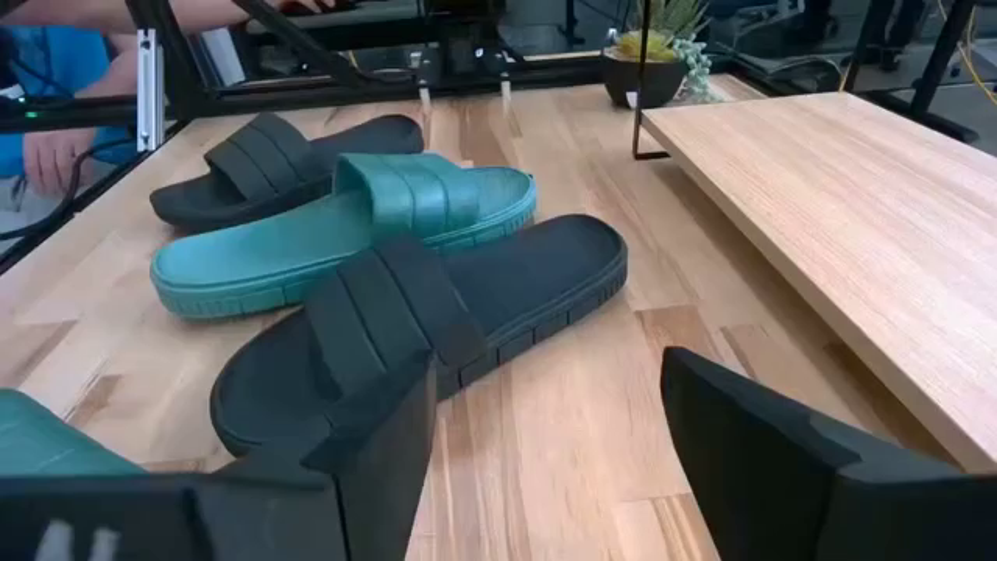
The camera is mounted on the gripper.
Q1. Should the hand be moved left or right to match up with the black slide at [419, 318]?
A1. Left

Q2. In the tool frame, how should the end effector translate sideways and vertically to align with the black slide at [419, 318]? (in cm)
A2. Left by 5.1 cm; down by 4.2 cm

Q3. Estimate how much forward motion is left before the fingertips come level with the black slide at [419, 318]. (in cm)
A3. 11.8 cm

